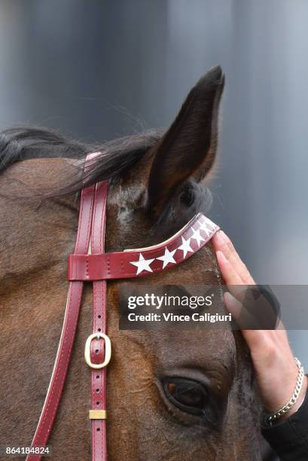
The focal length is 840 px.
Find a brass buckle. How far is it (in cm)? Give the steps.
Position in the image: (106, 350)
Opposite edges: (96, 369), (99, 333)
Span in pixels = √((99 − 96)² + (369 − 333)²) = 36 px
Actual span ≈ 3.5 cm
Distance = focal length × actual span ÷ span in pixels = 840 × 3.5 ÷ 36 = 81.7 cm
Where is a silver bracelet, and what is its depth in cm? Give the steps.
Position in the image: (292, 399)
Opposite edges: (272, 425), (303, 367)
Span in pixels = √((303 − 272)² + (425 − 367)²) = 66 px
Actual span ≈ 7.2 cm
Distance = focal length × actual span ÷ span in pixels = 840 × 7.2 ÷ 66 = 91.6 cm
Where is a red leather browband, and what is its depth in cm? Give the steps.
Position in the image: (144, 255)
Opposite edges: (68, 278), (218, 228)
Span in pixels = √((218 − 68)² + (278 − 228)²) = 158 px
Actual span ≈ 15.9 cm
Distance = focal length × actual span ÷ span in pixels = 840 × 15.9 ÷ 158 = 84.5 cm
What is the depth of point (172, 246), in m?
0.85
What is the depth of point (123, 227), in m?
0.85
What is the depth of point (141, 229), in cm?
85.0
